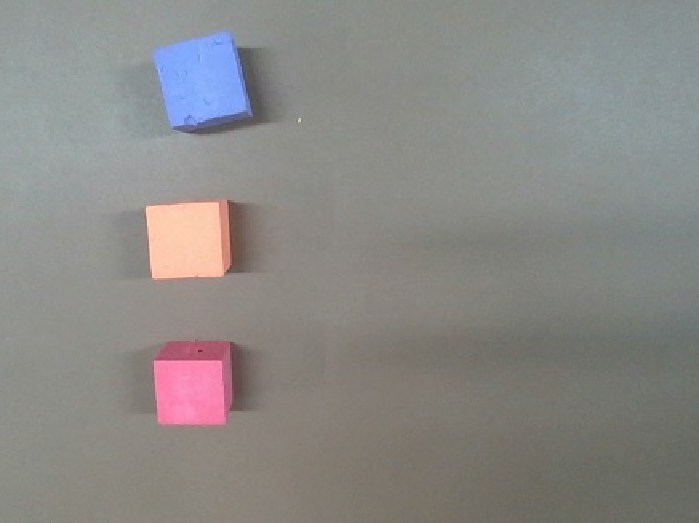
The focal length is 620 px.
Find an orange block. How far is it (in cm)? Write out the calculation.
Pixel: (187, 234)
Edge pixels: (149, 242), (229, 237)
Apparent size = sqrt((229 - 149)**2 + (242 - 237)**2) = 80 px
Real size ~ 6.4 cm
Depth = focal length * real size / apparent size = 620 * 6.4 / 80 = 49.6 cm
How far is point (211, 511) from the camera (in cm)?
62.9
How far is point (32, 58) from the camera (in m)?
0.525
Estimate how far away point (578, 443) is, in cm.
59.9
